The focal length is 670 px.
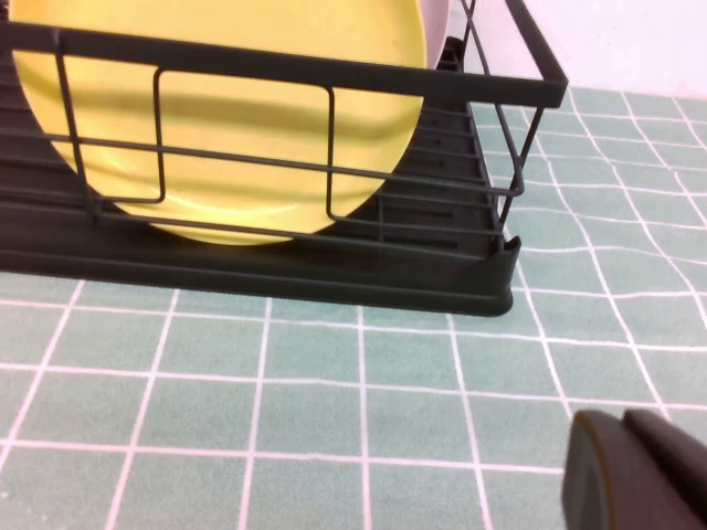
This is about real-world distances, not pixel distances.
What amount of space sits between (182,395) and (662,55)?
1.500ft

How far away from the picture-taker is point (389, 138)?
33.2cm

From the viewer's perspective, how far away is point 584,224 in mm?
409

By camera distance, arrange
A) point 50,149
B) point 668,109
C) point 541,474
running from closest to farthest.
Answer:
1. point 541,474
2. point 50,149
3. point 668,109

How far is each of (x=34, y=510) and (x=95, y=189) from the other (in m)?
0.164

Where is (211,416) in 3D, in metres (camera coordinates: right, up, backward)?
(-0.055, -0.060, -0.280)

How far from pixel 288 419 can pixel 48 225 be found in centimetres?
16.4

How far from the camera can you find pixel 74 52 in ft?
0.875

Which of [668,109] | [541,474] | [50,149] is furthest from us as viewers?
[668,109]

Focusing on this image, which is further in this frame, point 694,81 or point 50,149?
point 694,81

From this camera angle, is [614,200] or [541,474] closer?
[541,474]

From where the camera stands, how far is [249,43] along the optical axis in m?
0.320

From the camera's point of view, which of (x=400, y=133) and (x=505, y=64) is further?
(x=505, y=64)

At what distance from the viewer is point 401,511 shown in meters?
0.256

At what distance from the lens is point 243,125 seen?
0.343 meters

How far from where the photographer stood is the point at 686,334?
34.7cm

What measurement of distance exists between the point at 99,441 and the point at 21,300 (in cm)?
9.1

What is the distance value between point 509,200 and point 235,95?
5.72 inches

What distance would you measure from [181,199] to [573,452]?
0.918 ft

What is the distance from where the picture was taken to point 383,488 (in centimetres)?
26.3

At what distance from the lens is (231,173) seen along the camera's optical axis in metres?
0.350

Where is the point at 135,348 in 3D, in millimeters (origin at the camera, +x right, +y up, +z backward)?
(-94, -34, -302)

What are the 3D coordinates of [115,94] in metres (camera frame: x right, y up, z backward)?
(-0.112, 0.087, -0.329)
